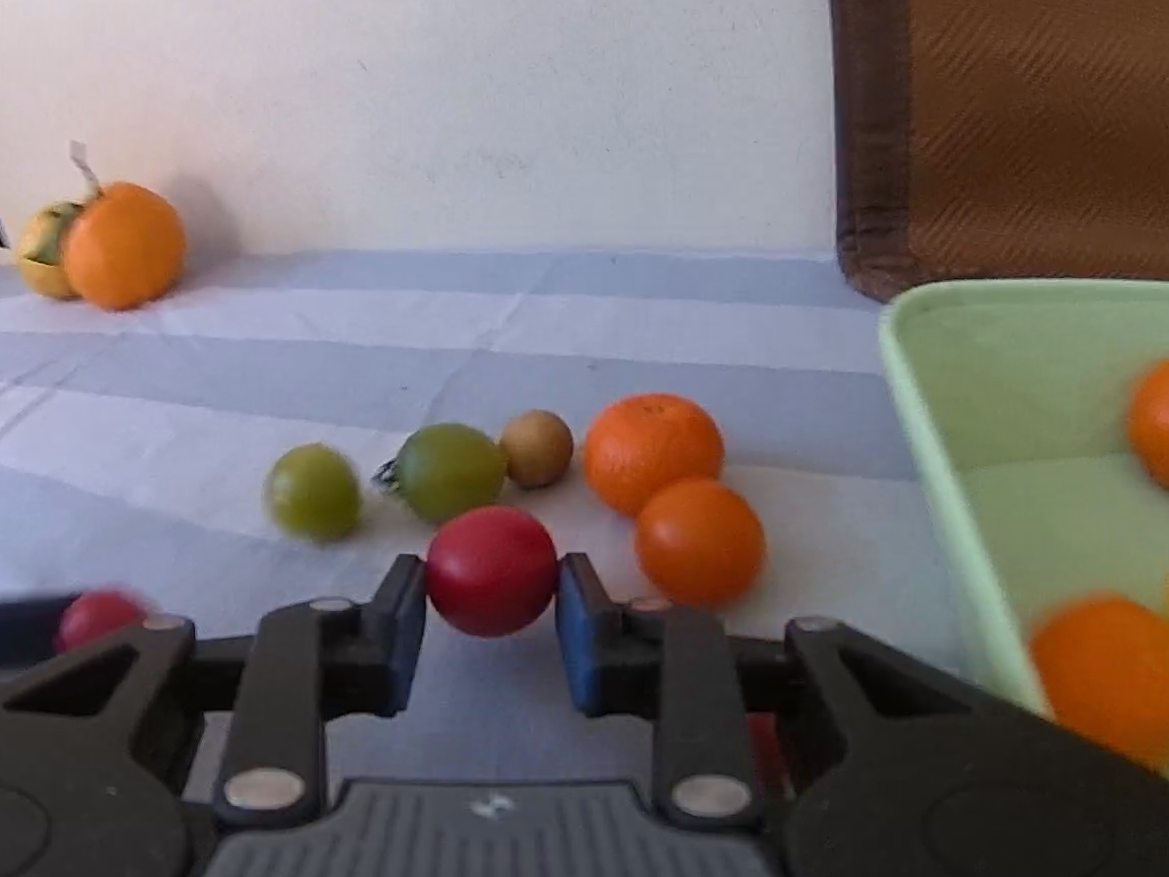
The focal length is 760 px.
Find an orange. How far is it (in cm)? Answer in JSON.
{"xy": [647, 441], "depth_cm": 19.5}
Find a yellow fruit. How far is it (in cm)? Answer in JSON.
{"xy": [39, 253], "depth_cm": 43.6}
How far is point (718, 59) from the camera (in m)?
0.333
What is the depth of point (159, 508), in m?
0.249
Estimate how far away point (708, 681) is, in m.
0.076
